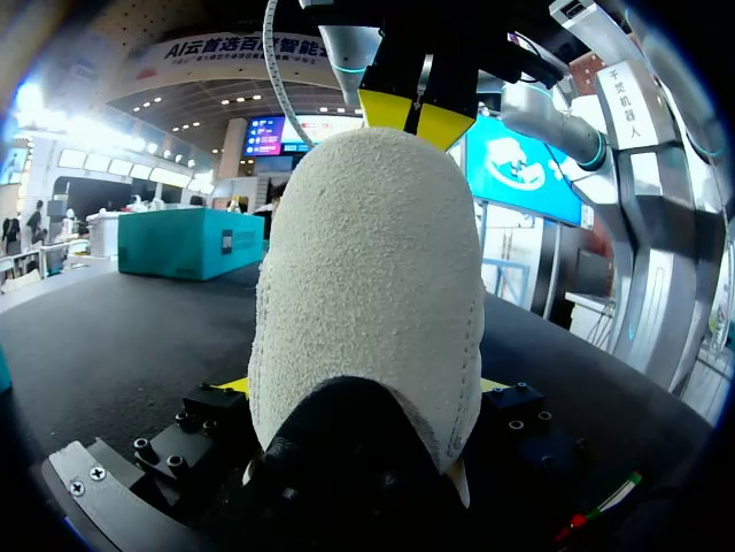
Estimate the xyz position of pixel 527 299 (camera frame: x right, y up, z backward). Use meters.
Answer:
(1.491, -0.164, -1.879)

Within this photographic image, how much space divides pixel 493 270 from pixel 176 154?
308.40 inches

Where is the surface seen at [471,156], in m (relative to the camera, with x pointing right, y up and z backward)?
(0.701, 0.826, -1.351)

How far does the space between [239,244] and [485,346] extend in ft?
1.865

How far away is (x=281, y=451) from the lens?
0.042 meters

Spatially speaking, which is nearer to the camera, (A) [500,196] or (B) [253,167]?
(A) [500,196]

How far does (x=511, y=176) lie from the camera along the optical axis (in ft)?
4.386

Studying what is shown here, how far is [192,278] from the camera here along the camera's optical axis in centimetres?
38.5

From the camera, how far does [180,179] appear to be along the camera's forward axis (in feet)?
15.651

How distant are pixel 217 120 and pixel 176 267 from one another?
305.58 inches

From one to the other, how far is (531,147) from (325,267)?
78.45 inches

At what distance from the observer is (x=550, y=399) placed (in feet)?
0.454

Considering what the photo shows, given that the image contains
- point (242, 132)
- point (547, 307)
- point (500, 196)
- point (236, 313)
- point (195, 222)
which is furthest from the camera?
point (242, 132)

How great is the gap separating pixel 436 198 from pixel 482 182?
5.353ft

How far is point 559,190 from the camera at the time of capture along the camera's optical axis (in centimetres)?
130.5

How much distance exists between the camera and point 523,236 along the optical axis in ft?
9.605

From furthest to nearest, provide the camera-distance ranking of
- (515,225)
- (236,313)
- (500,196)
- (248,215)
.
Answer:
(515,225) → (500,196) → (248,215) → (236,313)

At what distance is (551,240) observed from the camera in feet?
5.055

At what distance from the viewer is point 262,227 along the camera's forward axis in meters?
0.704

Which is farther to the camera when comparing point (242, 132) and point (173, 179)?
point (242, 132)

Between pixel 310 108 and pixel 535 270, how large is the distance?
7.436 meters

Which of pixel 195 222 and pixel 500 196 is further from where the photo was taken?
pixel 500 196

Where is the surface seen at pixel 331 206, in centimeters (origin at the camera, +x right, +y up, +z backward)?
(-0.8, 1.8, -5.6)
